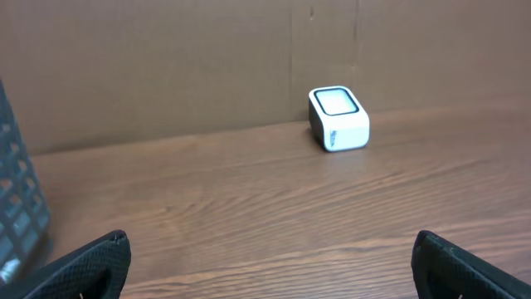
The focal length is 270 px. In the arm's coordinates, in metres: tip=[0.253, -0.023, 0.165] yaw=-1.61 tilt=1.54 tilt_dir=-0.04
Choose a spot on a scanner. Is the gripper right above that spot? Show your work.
Scanner: at (339, 118)
Where the gripper would land: below the image
Offset right in the image ≈ 0.130 m
Offset up in the image ≈ 0.396 m
Image right, in the arm's axes = (cos(yaw), sin(yaw)) = (cos(-1.61), sin(-1.61)) = (-0.039, -0.999)
Image up, in the arm's axes = (-sin(yaw), cos(yaw)) = (0.999, -0.039)
Move = offset right × image right + offset up × image up = 0.130 × (-0.039, -0.999) + 0.396 × (0.999, -0.039) = (0.391, -0.145) m
Target = tip + move = (0.253, -0.023) + (0.391, -0.145) = (0.644, -0.168) m
Length of the move = √(0.391² + (-0.145)²) = 0.417 m
Lined up (within 0.02 m)? 0.417 ≥ 0.02, so no
